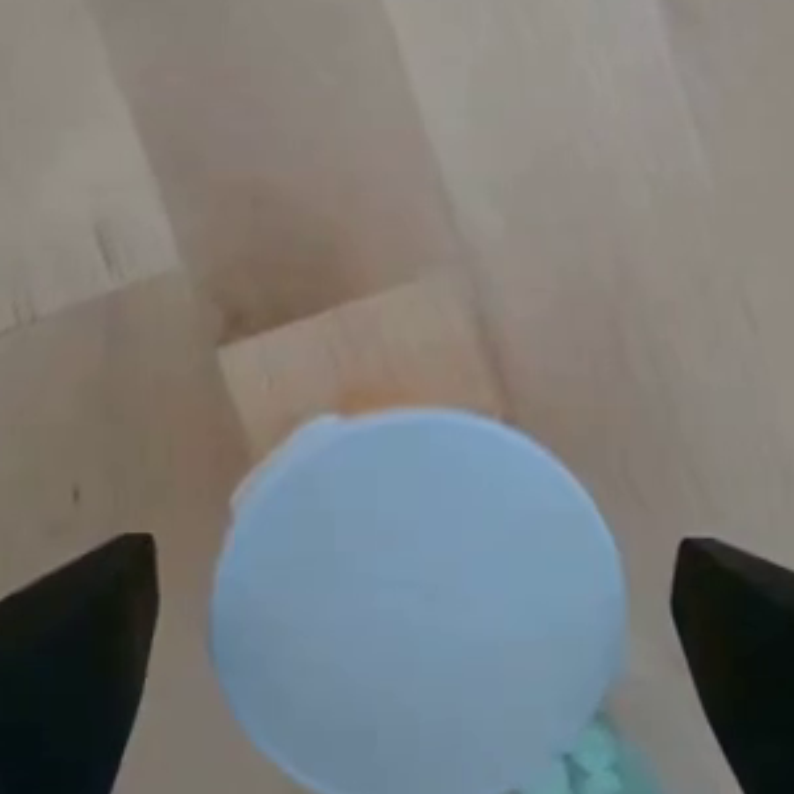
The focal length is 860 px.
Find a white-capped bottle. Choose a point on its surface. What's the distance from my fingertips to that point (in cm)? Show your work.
Where the fingertips would meet: at (420, 581), depth ≈ 10.9 cm
White-capped bottle: at (420, 639), depth ≈ 8.9 cm
Ahead = object depth − fingertip depth = 8.9 − 10.9 = -2.0 cm
Right of the fingertips ≈ -0.2 cm
Down from the fingertips ≈ 0.3 cm
Total distance = √(ahead² + right² + down²) = √((-2.0)² + (-0.2)² + 0.3²) = 2.0 cm
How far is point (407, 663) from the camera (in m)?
0.089
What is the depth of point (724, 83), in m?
0.151
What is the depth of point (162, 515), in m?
0.158
